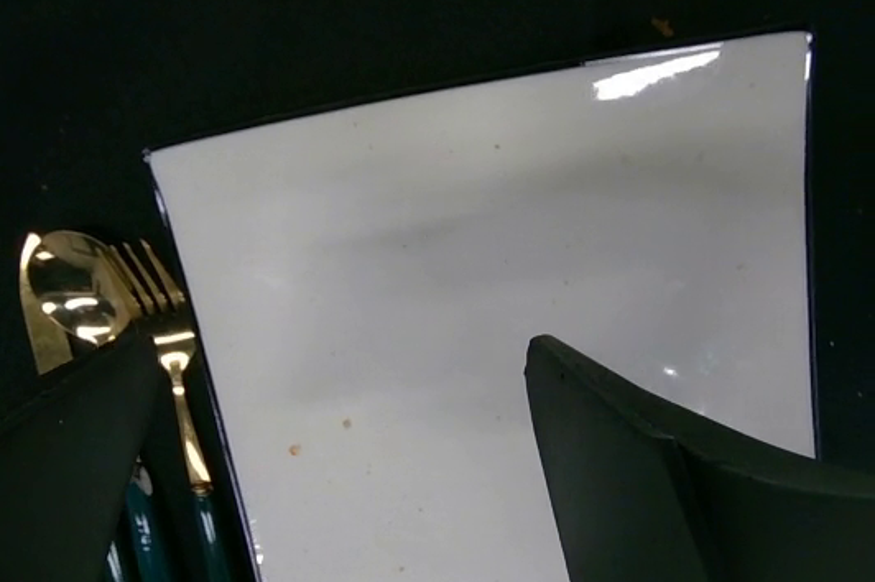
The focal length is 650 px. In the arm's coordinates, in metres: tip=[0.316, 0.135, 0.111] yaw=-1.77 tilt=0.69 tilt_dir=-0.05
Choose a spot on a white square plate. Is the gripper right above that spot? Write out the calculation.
White square plate: at (481, 237)
Spot straight below the gripper: (378, 274)
Gap right in the picture ≈ 0.036 m
Gap up in the picture ≈ 0.013 m
Picture right, in the arm's axes = (cos(yaw), sin(yaw)) = (cos(-1.77), sin(-1.77)) = (-0.198, -0.980)
Picture up, in the arm's axes = (-sin(yaw), cos(yaw)) = (0.980, -0.198)
Move = gap right · picture right + gap up · picture up = 0.036 · (-0.198, -0.980) + 0.013 · (0.980, -0.198) = (0.006, -0.038) m
Goal = tip + move = (0.316, 0.135) + (0.006, -0.038) = (0.322, 0.097) m
Length of the move = √(0.006² + (-0.038)²) = 0.038 m
Lined up (within 0.02 m)? 0.038 ≥ 0.02, so no
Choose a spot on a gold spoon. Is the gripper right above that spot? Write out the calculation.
Gold spoon: at (66, 295)
Spot straight below the gripper: (378, 274)
Gap right in the picture ≈ -0.113 m
Gap up in the picture ≈ -0.008 m
Picture right, in the arm's axes = (cos(yaw), sin(yaw)) = (cos(-1.77), sin(-1.77)) = (-0.198, -0.980)
Picture up, in the arm's axes = (-sin(yaw), cos(yaw)) = (0.980, -0.198)
Move = gap right · picture right + gap up · picture up = -0.113 · (-0.198, -0.980) + (-0.008) · (0.980, -0.198) = (0.015, 0.112) m
Goal = tip + move = (0.316, 0.135) + (0.015, 0.112) = (0.331, 0.247) m
Length of the move = √(0.015² + 0.112²) = 0.113 m
Lined up (within 0.02 m)? 0.113 ≥ 0.02, so no
